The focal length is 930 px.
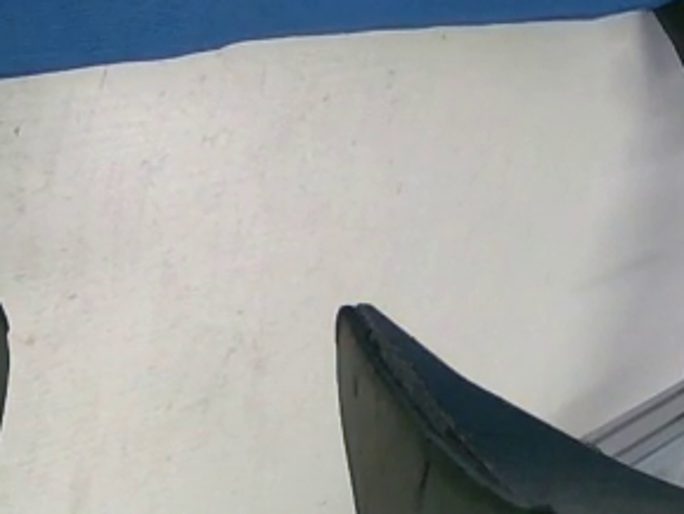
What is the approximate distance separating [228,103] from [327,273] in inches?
4.15

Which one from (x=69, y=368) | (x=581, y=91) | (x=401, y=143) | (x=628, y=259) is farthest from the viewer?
(x=628, y=259)

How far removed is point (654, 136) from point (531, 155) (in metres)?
0.129

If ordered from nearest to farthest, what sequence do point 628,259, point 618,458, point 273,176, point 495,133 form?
1. point 273,176
2. point 495,133
3. point 628,259
4. point 618,458

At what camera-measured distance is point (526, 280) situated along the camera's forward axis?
0.532 meters

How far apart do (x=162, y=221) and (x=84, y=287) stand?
0.036 meters

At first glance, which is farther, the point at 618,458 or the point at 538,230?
the point at 618,458

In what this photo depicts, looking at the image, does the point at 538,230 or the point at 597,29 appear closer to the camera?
the point at 597,29

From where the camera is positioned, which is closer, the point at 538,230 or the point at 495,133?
the point at 495,133

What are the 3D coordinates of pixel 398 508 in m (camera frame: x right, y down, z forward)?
(0.006, 0.028, 0.107)

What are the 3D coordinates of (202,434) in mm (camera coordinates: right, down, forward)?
(-58, 73, 383)

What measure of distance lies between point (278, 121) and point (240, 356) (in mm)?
100

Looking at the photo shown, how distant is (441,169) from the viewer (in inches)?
17.04

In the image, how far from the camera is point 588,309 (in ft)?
1.983

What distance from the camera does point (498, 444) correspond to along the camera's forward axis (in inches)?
3.61

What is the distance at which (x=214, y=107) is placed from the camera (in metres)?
0.320

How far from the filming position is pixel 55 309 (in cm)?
30.3

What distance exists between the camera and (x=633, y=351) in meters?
0.684

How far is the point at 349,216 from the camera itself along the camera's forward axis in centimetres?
39.7

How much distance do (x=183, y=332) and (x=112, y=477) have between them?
0.063 m

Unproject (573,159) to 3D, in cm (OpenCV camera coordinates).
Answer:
(12.2, -5.2, 51.8)

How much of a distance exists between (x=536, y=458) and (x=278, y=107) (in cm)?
26.7

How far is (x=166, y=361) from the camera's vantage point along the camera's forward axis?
0.351 metres
